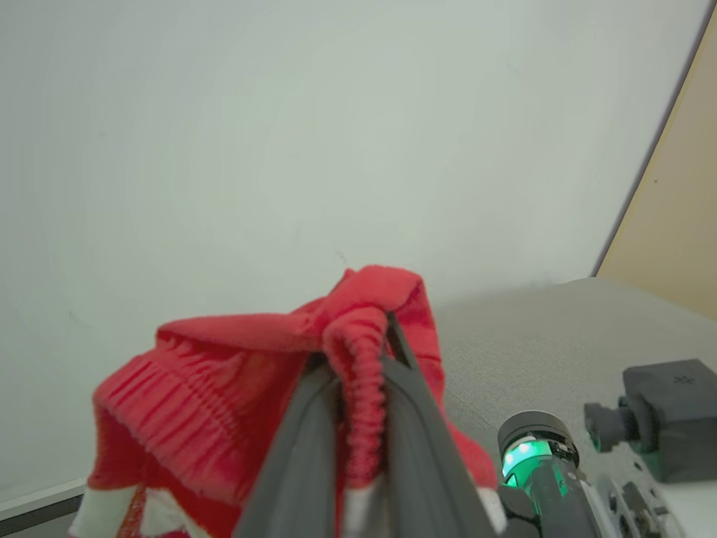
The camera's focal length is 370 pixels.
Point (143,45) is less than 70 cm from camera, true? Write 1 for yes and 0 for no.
1
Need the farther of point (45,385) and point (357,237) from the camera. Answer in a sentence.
That would be point (357,237).
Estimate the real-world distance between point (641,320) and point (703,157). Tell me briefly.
Somewhere around 84.6 cm.
